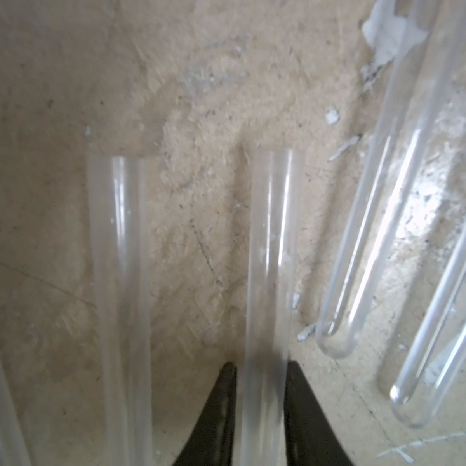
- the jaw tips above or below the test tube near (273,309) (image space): below
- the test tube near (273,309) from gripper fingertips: 2.5 cm
